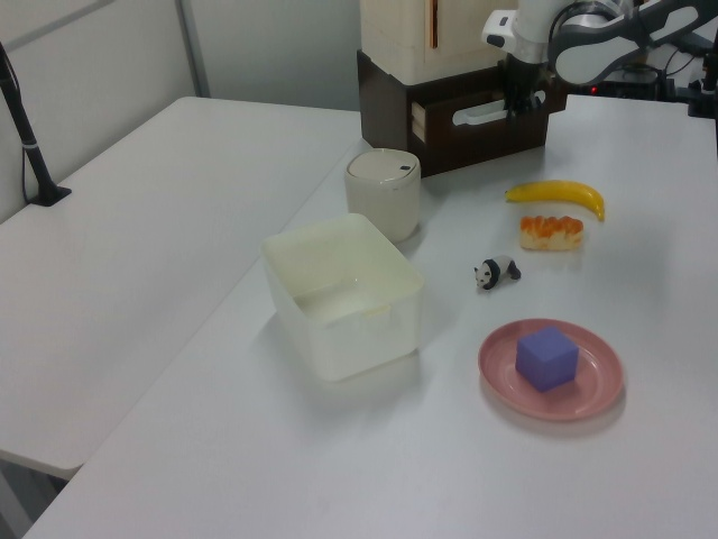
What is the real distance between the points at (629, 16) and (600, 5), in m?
0.084
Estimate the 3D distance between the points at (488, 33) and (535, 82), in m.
0.132
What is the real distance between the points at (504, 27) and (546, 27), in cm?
8.4
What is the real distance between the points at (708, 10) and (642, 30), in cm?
8.5
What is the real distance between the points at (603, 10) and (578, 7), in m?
0.040
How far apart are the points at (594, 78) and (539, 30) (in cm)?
13.9
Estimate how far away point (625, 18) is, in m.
0.972
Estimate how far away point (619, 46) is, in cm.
99.1
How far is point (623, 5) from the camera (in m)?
1.050
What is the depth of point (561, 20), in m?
1.104
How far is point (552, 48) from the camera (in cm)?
105.2
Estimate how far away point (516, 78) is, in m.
1.226
